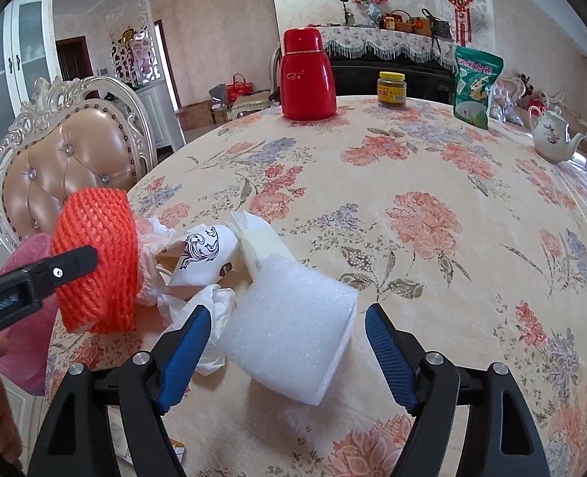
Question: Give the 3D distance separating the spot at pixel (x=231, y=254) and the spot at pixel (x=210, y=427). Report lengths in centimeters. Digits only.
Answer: 13.3

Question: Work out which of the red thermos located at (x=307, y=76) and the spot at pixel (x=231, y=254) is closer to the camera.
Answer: spot at pixel (x=231, y=254)

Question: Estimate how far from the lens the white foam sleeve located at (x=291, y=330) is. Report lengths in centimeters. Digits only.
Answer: 10.3

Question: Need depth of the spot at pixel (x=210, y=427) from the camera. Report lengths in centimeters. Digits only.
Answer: 11.8

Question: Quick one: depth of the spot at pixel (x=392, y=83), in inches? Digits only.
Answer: 22.0

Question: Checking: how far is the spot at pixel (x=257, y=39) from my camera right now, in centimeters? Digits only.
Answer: 276.6

